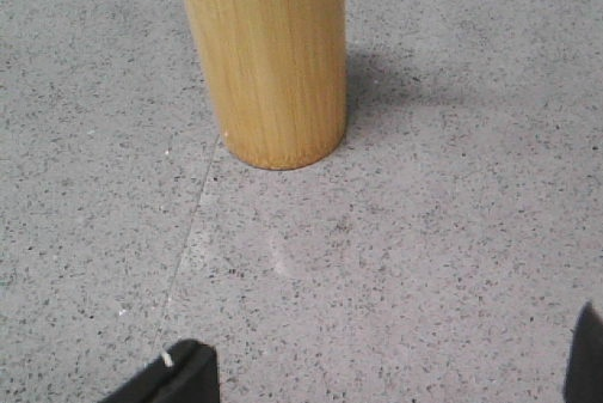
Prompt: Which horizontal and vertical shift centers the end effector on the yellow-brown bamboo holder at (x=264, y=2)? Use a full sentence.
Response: The in-plane displacement between the gripper axis and the yellow-brown bamboo holder amounts to 0.055 metres to the left and 0.067 metres up.

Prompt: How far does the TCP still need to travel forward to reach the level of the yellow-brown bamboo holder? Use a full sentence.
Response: Moving straight along its axis, the tool tip reaches the level of the yellow-brown bamboo holder after 0.180 metres.

